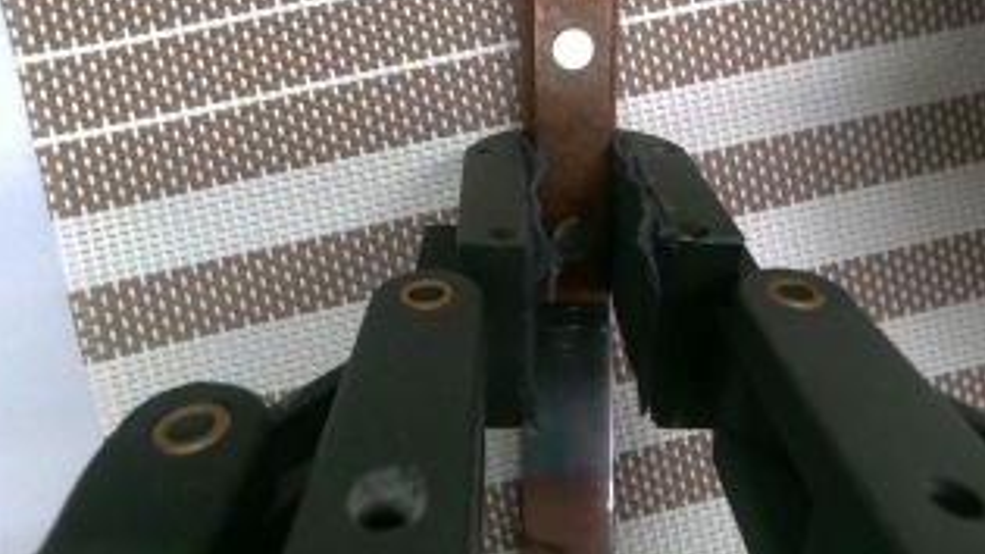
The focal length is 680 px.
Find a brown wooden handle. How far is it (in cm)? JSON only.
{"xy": [586, 1], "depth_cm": 9.1}
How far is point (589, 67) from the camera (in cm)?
9.3
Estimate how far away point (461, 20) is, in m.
0.109
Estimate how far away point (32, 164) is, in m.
0.106
